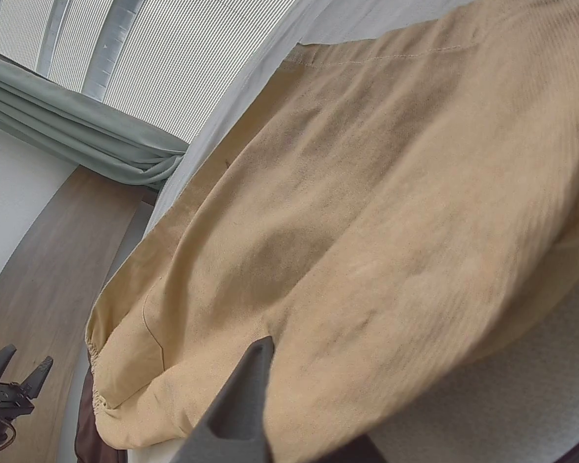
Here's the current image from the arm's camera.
Please identify which of the spot at x=60, y=162 and the spot at x=107, y=390 is nearest the camera.
The spot at x=107, y=390.
How far apart, point to point, are the spot at x=93, y=323 and the spot at x=107, y=390?
13.1 cm.
From this vantage point, how far off is the spot at x=112, y=304?
27.8 cm.
Which sits in front relative to the camera, the spot at x=188, y=92 or the spot at x=93, y=323?
The spot at x=93, y=323.
Depth to the spot at x=49, y=239, please.
78.1 cm.
Find the depth of the spot at x=187, y=302.
16.3 cm.
Can you estimate how far the spot at x=188, y=92 is from the spot at x=60, y=162?
78.4 cm.
